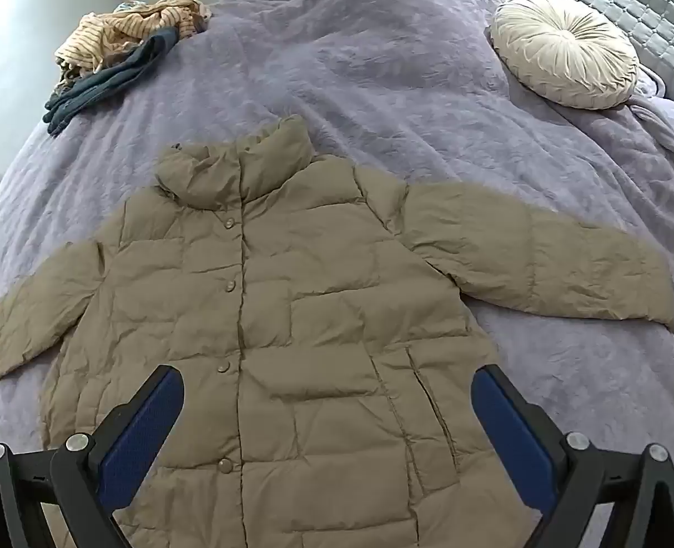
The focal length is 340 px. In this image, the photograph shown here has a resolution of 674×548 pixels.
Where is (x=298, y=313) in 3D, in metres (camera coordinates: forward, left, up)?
(0.370, 0.041, -0.043)

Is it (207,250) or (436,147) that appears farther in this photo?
(436,147)

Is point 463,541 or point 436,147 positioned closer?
point 463,541

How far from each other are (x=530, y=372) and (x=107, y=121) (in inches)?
39.12

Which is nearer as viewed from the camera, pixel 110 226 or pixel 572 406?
pixel 572 406

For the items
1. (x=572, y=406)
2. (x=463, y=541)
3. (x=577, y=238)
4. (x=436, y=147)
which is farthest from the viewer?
(x=436, y=147)

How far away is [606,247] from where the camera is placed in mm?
385

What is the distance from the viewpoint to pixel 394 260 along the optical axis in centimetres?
38.9

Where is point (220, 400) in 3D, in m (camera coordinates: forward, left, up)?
(0.311, 0.115, -0.125)

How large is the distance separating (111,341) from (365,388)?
316 millimetres

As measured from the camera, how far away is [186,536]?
0.774ft

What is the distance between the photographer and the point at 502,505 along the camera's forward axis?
0.24 m

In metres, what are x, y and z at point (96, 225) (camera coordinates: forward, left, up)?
(0.488, 0.417, 0.085)

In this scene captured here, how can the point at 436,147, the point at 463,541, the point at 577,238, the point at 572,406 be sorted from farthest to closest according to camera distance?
the point at 436,147
the point at 577,238
the point at 572,406
the point at 463,541

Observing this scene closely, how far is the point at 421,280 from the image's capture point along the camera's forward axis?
0.37m

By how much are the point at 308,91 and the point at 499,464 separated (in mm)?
640

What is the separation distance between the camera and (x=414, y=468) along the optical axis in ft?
0.89

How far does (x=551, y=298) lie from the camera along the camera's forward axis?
359 millimetres

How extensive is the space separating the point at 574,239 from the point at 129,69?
3.357 feet

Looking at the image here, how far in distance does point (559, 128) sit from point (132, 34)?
1211 mm

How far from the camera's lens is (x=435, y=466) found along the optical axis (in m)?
0.27

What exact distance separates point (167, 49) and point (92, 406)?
2.775 ft

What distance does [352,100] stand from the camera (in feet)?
1.89
